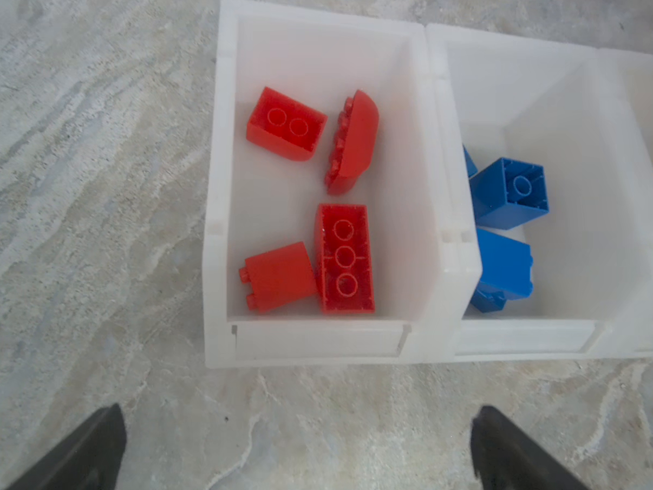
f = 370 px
Measured left/right from the fingertips, the smooth blue lego at (505, 282) sits 12cm to the right.
Compared with the fingertips, the studded blue lego at (508, 185) sits off to the side by 14cm to the right.
Depth-wise, along the approach, the smooth blue lego at (505, 282) lies in front of the fingers by 11cm.
The remaining forward travel before the fingers are even with the studded blue lego at (508, 185) is 16cm.
